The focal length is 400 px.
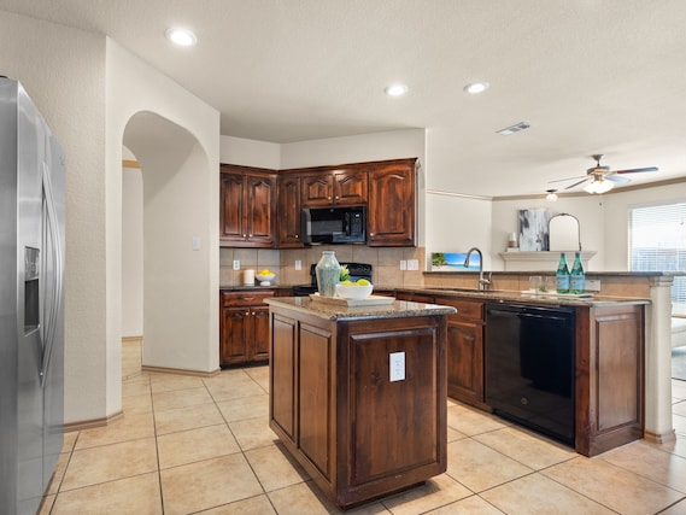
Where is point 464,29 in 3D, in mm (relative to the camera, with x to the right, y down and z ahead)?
(809, -1521, 2681)

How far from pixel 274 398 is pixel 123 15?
2.61m

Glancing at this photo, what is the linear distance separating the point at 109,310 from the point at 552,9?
11.5ft

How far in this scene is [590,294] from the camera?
271cm

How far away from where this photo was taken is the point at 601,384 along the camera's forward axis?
2.41 metres

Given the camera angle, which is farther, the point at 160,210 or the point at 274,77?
the point at 160,210

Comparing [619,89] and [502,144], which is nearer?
[619,89]

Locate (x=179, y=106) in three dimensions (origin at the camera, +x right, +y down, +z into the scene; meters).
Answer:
(-1.46, -1.34, 3.46)

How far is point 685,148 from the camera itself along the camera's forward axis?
546 cm

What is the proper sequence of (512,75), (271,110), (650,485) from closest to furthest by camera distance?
(650,485) < (512,75) < (271,110)

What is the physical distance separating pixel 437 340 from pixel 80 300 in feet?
7.66

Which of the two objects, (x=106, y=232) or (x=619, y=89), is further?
(x=619, y=89)

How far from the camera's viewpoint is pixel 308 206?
186 inches

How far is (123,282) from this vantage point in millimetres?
5361

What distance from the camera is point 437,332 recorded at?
79.0 inches

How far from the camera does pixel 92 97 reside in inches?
104

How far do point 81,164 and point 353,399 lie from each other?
2373 millimetres

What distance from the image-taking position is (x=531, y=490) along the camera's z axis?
2.00 m

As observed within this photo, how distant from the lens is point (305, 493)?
6.31 feet

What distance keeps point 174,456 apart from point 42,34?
9.27 feet

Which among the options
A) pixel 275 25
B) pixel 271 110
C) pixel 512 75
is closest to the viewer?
pixel 275 25

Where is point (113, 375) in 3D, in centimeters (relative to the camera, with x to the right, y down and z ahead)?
(-163, 84, 276)

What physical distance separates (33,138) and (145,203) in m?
2.83
